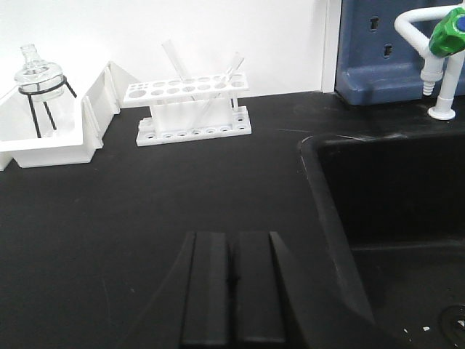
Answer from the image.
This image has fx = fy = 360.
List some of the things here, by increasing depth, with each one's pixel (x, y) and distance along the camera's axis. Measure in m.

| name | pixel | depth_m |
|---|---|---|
| white lab faucet | [432, 72] | 0.447 |
| clear glass bottle | [36, 74] | 0.606 |
| white test tube rack | [205, 107] | 0.669 |
| black sink | [391, 207] | 0.702 |

